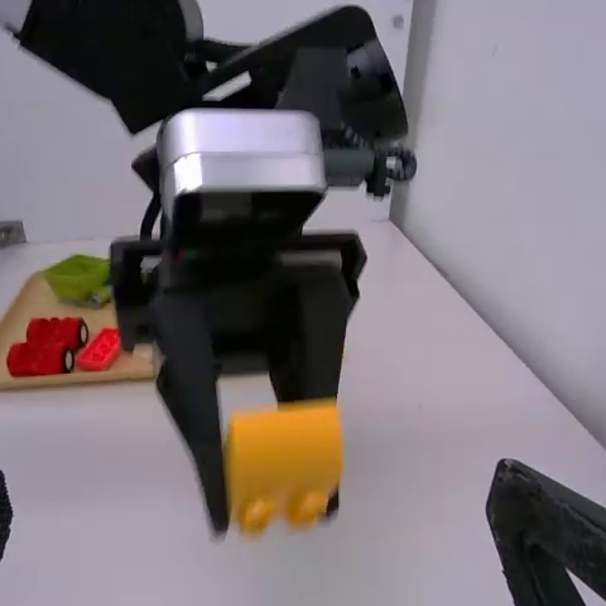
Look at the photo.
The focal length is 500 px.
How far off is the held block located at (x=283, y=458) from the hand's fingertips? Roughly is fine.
5 cm from the fingertips.
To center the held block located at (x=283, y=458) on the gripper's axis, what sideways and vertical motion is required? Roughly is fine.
Go 1 cm to the right and 3 cm down.
